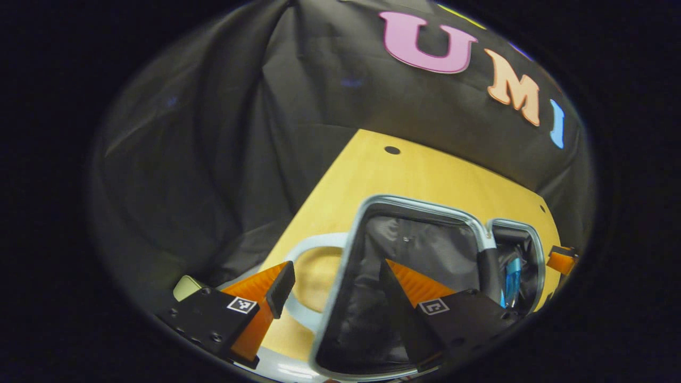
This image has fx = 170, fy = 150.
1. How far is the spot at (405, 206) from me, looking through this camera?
Depth: 25 cm.
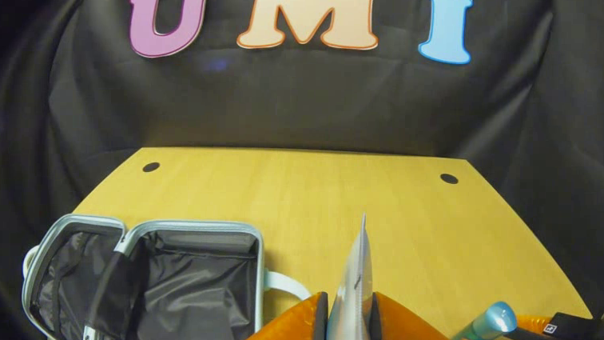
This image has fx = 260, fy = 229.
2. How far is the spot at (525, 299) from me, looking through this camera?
Depth: 24 cm.
